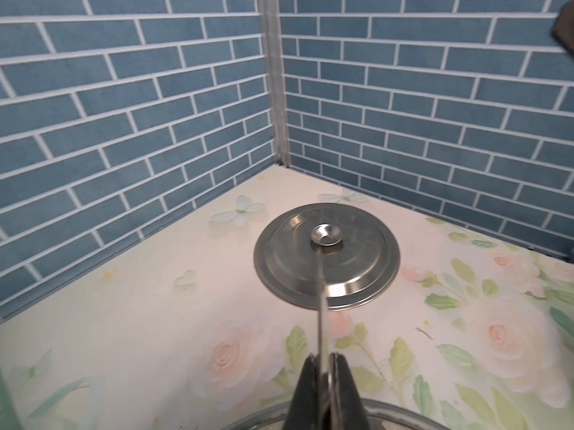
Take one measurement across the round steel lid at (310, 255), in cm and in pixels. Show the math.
True size ≈ 25.3 cm
Edges: (254, 254), (399, 258)
Size in the image = √((399 − 254)² + (258 − 254)²) = 145 px
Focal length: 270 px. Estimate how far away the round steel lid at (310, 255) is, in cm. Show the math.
Depth = focal length × true size / size in the image = 270 × 25.3 / 145 = 47.1 cm
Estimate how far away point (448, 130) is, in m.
0.520
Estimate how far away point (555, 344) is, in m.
0.356
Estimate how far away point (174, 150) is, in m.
0.530
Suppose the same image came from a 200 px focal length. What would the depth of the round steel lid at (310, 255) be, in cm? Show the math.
Depth = focal length × true size / size in the image = 200 × 25.3 / 145 = 34.9 cm
